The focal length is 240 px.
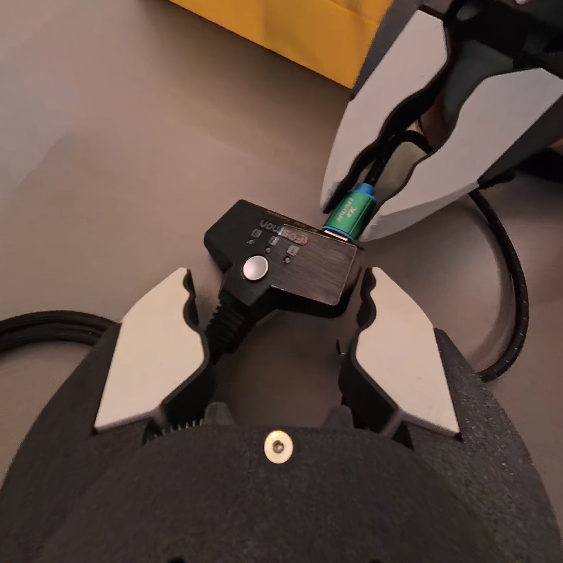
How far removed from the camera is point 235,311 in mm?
123

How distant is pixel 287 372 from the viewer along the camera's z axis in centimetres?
15.1

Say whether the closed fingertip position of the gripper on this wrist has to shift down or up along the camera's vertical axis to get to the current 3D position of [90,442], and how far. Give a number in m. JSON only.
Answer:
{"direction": "down", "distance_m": 0.045}

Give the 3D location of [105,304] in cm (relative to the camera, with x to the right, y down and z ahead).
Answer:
(-10.8, 1.4, 14.5)

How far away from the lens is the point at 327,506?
0.137 feet

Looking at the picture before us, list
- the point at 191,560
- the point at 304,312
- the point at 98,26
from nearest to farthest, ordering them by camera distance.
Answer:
the point at 191,560
the point at 304,312
the point at 98,26

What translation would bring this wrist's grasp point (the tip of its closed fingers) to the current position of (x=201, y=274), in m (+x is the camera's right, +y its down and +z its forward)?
(-0.052, 0.004, 0.015)

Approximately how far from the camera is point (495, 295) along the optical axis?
0.616 feet

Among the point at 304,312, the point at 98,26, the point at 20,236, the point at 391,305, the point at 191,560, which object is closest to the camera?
the point at 191,560

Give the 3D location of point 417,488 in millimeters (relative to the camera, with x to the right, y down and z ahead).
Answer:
(25, 39, 44)

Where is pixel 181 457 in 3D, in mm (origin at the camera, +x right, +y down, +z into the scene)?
(-20, 35, 47)

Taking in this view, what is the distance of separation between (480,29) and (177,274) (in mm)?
174

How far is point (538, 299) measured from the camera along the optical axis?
0.19 metres

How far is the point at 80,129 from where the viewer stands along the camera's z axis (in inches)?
6.81

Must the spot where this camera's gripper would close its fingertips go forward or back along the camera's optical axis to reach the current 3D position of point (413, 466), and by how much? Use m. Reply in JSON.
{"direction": "back", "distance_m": 0.097}

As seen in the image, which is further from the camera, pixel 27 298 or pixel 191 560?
pixel 27 298

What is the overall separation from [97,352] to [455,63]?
0.672ft

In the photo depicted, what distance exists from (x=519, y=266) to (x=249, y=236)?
214 millimetres

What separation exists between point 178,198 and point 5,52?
0.18 metres

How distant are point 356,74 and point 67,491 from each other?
29.5 centimetres

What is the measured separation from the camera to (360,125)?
11.9 centimetres

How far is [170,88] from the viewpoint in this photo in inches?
7.64

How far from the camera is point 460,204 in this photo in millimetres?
207

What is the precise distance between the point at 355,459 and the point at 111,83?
281 mm

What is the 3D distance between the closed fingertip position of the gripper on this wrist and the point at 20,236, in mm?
163

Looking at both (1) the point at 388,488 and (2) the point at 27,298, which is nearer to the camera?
(1) the point at 388,488

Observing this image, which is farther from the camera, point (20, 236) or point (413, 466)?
point (20, 236)
